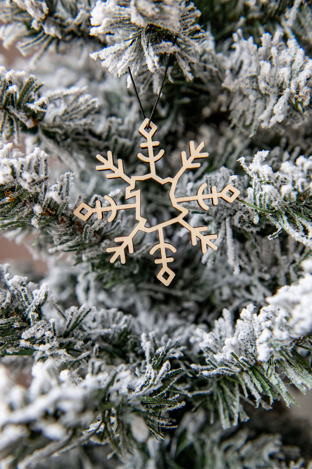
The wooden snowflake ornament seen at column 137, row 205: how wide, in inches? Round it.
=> 3
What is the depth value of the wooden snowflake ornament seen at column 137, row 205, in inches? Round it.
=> 9
